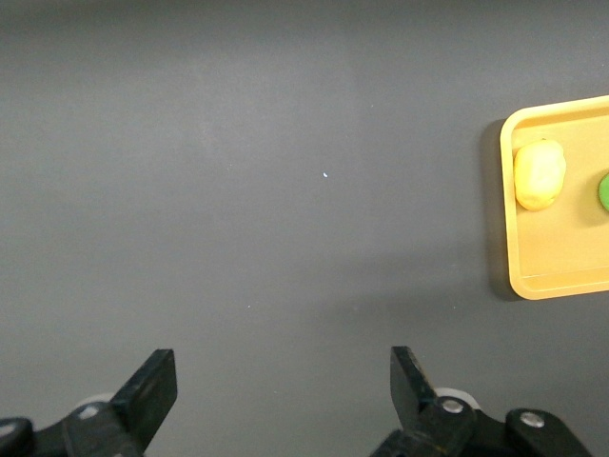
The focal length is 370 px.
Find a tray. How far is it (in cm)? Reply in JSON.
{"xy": [557, 243], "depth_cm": 53.1}
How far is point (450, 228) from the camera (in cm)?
53.4
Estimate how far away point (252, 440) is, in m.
0.594
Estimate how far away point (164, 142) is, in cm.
52.5
